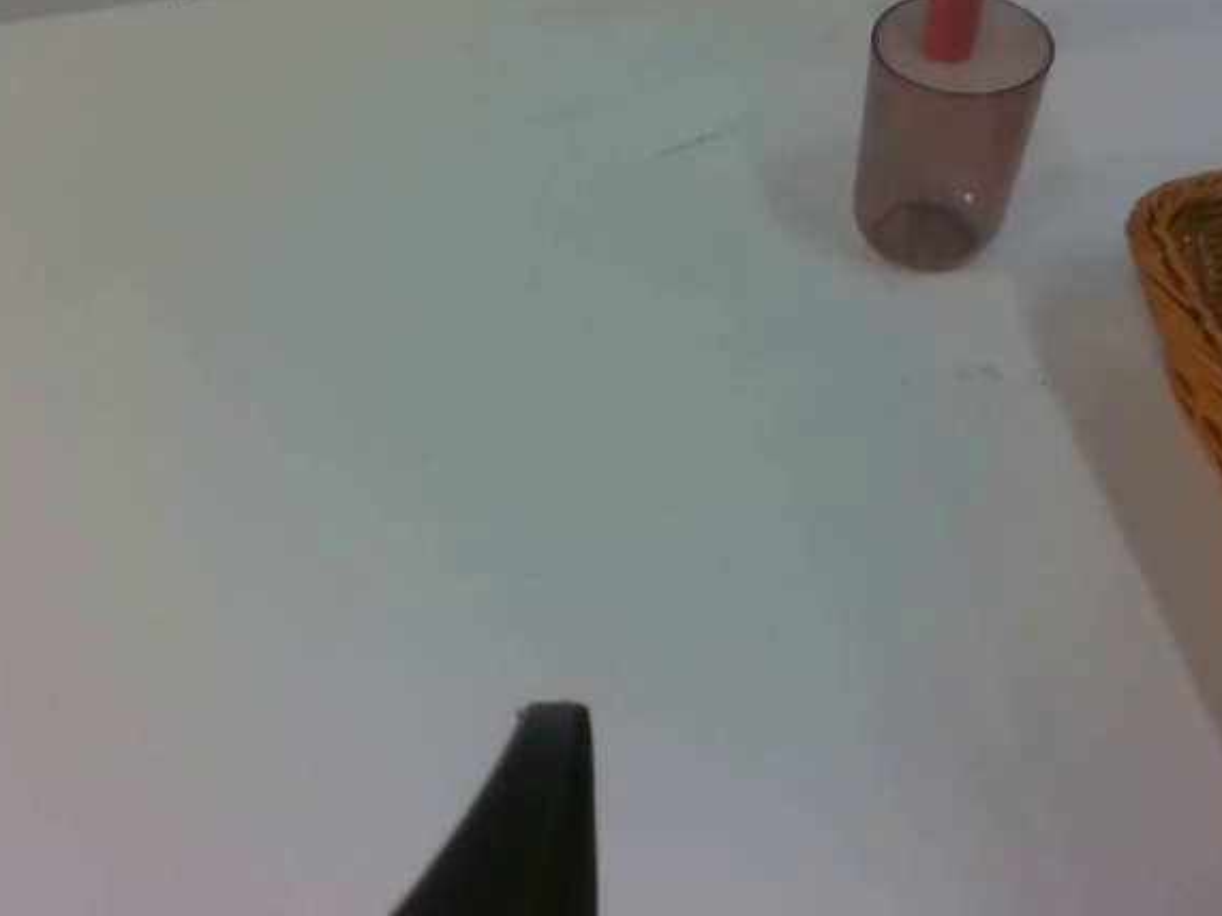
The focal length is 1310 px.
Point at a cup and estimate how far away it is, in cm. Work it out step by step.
Location: (946, 125)
Opposite edges: (862, 122), (1026, 140)
Apparent size = sqrt((1026 - 862)^2 + (140 - 122)^2) = 165 px
Physical size: about 6.6 cm
Distance from the camera = focal length * physical size / apparent size = 1310 * 6.6 / 165 = 52.4 cm
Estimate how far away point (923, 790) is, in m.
0.42
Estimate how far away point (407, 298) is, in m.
0.58
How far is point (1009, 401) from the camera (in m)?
0.53
